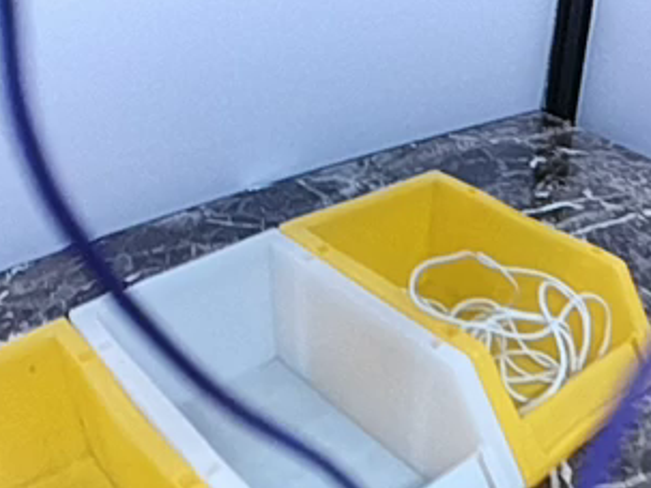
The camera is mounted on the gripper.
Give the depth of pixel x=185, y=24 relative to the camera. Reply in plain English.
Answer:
Around 555 millimetres.
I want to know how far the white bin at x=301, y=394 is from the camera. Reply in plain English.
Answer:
Maybe 390 millimetres.
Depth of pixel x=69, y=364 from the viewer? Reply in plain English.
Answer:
Maybe 313 millimetres.
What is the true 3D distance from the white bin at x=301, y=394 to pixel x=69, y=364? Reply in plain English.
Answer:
Around 130 millimetres, point to point.
